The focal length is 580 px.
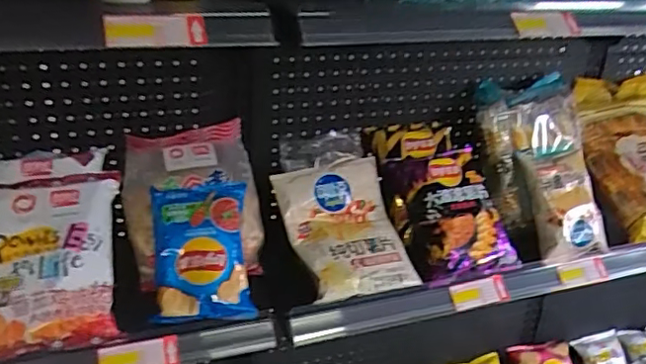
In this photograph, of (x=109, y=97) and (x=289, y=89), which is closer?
(x=109, y=97)

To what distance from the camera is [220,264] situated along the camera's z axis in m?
0.763

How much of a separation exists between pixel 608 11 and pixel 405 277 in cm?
44.8

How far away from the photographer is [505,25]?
689 mm

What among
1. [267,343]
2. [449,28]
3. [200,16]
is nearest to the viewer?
[200,16]

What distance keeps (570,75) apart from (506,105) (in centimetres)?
17.4

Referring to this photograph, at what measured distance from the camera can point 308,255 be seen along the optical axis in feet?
2.706

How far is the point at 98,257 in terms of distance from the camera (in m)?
0.728

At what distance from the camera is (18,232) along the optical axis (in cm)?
70.9

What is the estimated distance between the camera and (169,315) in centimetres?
74.1

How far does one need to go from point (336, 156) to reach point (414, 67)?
7.88 inches

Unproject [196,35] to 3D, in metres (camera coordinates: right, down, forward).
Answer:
(-0.123, -0.143, 0.565)

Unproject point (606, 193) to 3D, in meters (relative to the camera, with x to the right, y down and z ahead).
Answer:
(0.500, 0.020, 1.024)

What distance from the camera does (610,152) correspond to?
107.2 centimetres

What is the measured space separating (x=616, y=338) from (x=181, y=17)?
1.351 m

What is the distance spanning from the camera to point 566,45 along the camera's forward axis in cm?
106.0

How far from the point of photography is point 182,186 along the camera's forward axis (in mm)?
812

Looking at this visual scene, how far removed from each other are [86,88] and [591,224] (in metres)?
0.799

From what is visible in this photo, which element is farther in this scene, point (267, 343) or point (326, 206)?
point (326, 206)

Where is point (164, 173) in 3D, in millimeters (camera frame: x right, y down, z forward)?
(-230, -12, 844)

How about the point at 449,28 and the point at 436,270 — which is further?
the point at 436,270

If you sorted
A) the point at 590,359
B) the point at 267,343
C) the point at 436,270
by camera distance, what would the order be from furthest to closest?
the point at 590,359 → the point at 436,270 → the point at 267,343

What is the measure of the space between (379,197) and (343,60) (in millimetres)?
220
